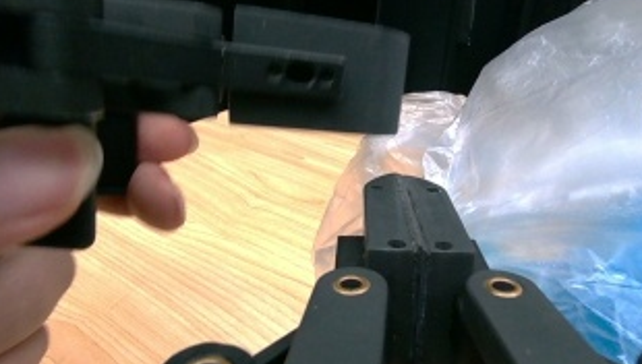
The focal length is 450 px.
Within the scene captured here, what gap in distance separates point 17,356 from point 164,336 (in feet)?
0.639

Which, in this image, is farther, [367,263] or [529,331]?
[367,263]

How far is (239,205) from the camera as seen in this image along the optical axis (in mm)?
420

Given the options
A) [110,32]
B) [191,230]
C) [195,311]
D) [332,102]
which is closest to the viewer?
[110,32]

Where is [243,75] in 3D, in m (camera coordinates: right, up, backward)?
(-0.013, 0.018, -0.075)

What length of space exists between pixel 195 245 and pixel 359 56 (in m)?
0.316

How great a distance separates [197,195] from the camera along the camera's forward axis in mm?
437

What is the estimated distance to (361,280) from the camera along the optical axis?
0.090 meters

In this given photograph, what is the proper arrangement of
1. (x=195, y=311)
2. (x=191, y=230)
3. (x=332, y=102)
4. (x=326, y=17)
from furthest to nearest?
(x=326, y=17) > (x=191, y=230) > (x=195, y=311) > (x=332, y=102)

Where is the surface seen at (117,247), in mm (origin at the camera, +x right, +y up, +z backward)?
(-160, -52, -370)

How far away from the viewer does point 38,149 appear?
0.076 meters

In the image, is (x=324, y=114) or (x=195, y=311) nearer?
(x=324, y=114)

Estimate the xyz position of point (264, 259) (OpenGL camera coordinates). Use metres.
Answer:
(-0.043, -0.060, -0.353)

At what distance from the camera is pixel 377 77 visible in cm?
8.4

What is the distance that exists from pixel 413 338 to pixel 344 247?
1.13 inches

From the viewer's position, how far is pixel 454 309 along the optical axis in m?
0.096

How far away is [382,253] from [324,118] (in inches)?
1.28

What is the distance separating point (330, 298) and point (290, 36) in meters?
0.047

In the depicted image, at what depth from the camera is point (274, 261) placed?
0.351 metres

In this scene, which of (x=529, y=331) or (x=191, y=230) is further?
(x=191, y=230)

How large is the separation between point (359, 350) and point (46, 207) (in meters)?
0.055

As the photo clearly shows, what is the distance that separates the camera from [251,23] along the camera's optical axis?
2.97 inches

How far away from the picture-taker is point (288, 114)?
8.2cm
